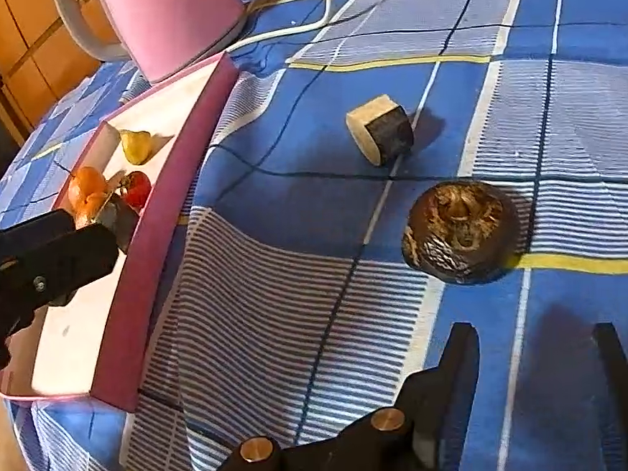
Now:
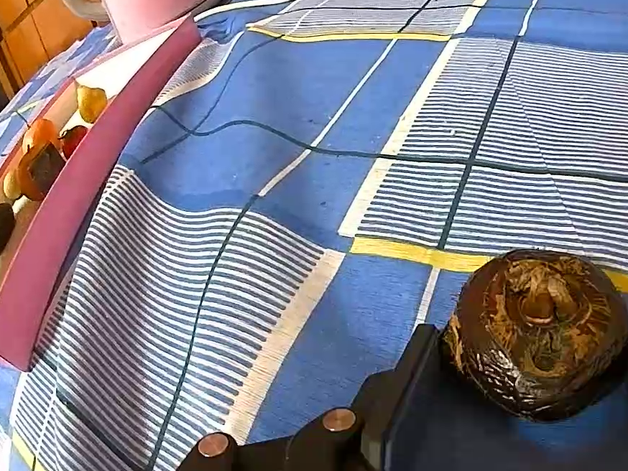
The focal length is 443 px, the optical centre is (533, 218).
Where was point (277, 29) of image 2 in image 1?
[317, 60]
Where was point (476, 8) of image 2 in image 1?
[506, 27]
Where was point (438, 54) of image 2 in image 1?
[483, 77]
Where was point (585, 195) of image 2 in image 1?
out of view
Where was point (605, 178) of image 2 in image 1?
out of view
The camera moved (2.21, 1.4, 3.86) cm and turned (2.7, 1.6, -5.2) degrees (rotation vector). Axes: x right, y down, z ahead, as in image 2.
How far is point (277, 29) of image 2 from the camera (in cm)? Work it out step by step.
Same point in image 1: (317, 60)
Lens distortion: too large to triangulate
Depth by eye: about 26.9 cm
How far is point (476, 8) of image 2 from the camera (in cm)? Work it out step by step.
Same point in image 1: (506, 27)
Lens distortion: too large to triangulate
Depth by eye: about 27.7 cm
